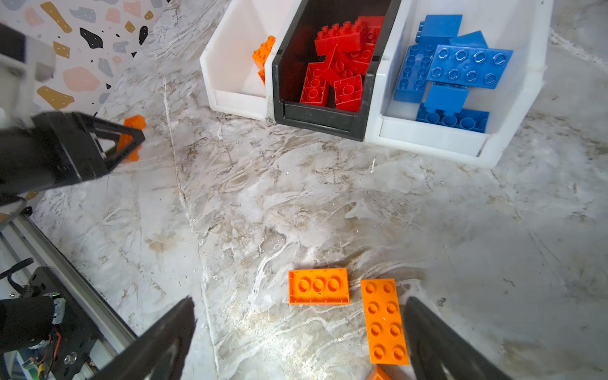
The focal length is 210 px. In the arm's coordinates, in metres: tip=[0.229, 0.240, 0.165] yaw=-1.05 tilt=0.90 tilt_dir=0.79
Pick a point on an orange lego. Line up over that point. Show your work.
Orange lego: pixel (317, 287)
Going straight down, the gripper lands at: (341, 293)
Offset right in the image ~ -0.024 m
Offset up in the image ~ 0.006 m
Image right, in the arm's axes = (cos(yaw), sin(yaw)) = (cos(-1.05), sin(-1.05)) = (0.498, -0.867)
Image up, in the arm's axes = (-sin(yaw), cos(yaw)) = (0.867, 0.498)
Move = offset right * image right + offset up * image up = -0.024 * (0.498, -0.867) + 0.006 * (0.867, 0.498) = (-0.007, 0.024) m
Goal = tip + move = (0.229, 0.240) + (-0.007, 0.024) = (0.222, 0.264) m
Distance to move = sqrt((-0.007)**2 + 0.024**2) = 0.025 m
Lined up before the move (within 0.02 m)? 0.025 >= 0.02, so no
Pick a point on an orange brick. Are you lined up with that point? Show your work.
Orange brick: pixel (260, 54)
Going straight down, the gripper lands at: (341, 293)
Offset right in the image ~ -0.098 m
Offset up in the image ~ 0.328 m
Image right, in the arm's axes = (cos(yaw), sin(yaw)) = (cos(-1.05), sin(-1.05)) = (0.498, -0.867)
Image up, in the arm's axes = (-sin(yaw), cos(yaw)) = (0.867, 0.498)
Move = offset right * image right + offset up * image up = -0.098 * (0.498, -0.867) + 0.328 * (0.867, 0.498) = (0.236, 0.248) m
Goal = tip + move = (0.229, 0.240) + (0.236, 0.248) = (0.465, 0.488) m
Distance to move = sqrt(0.236**2 + 0.248**2) = 0.342 m
Lined up (within 0.02 m)? 0.342 >= 0.02, so no
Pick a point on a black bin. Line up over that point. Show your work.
Black bin: pixel (317, 13)
Going straight down, the gripper lands at: (341, 293)
Offset right in the image ~ 0.004 m
Offset up in the image ~ 0.328 m
Image right, in the arm's axes = (cos(yaw), sin(yaw)) = (cos(-1.05), sin(-1.05)) = (0.498, -0.867)
Image up, in the arm's axes = (-sin(yaw), cos(yaw)) = (0.867, 0.498)
Move = offset right * image right + offset up * image up = 0.004 * (0.498, -0.867) + 0.328 * (0.867, 0.498) = (0.286, 0.160) m
Goal = tip + move = (0.229, 0.240) + (0.286, 0.160) = (0.515, 0.400) m
Distance to move = sqrt(0.286**2 + 0.160**2) = 0.328 m
Lined up before the move (within 0.02 m)? 0.328 >= 0.02, so no
